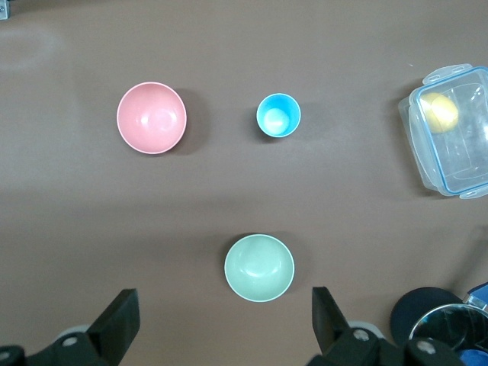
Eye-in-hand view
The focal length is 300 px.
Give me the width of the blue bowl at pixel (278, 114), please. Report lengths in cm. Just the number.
8.2
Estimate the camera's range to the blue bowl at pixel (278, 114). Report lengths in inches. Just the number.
23.0
